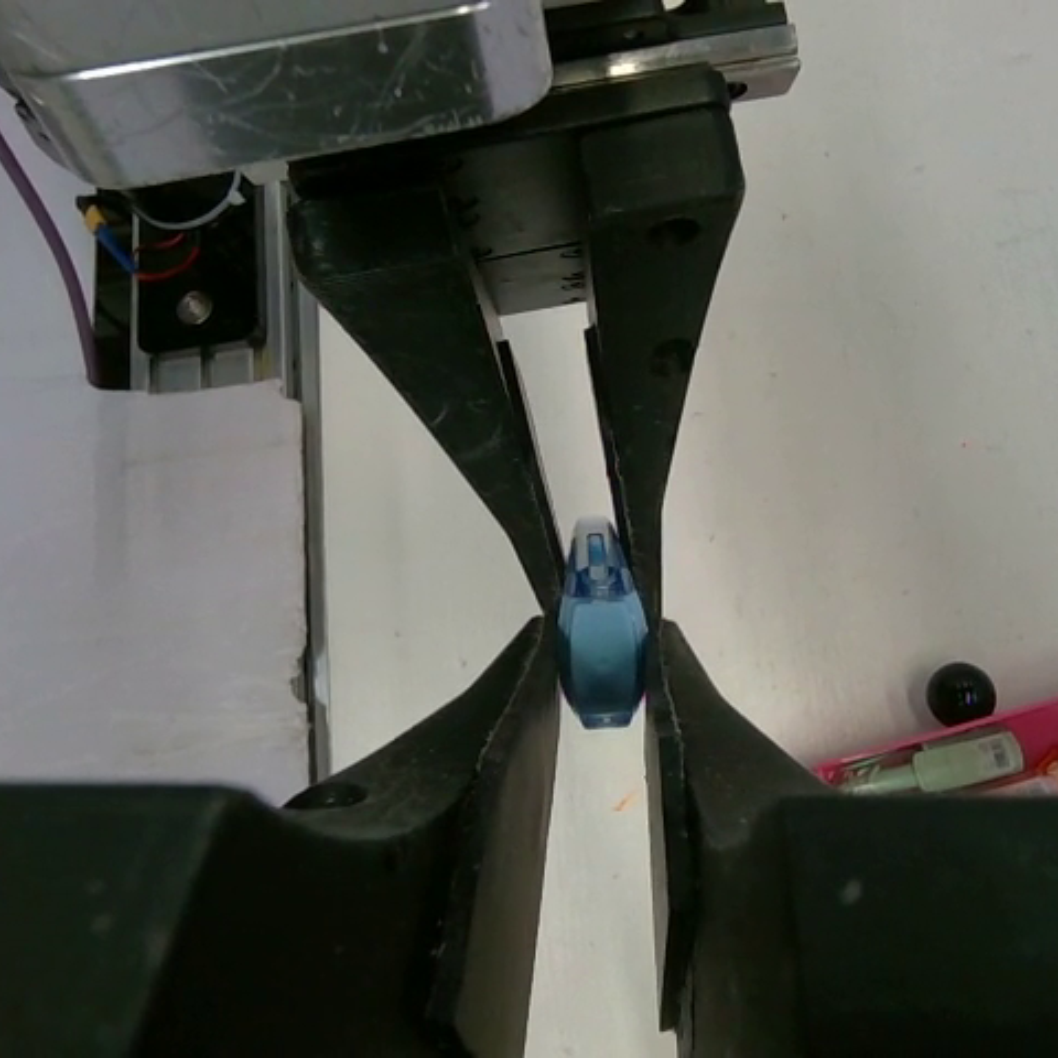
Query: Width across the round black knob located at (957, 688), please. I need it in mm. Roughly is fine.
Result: It measures about 28mm.
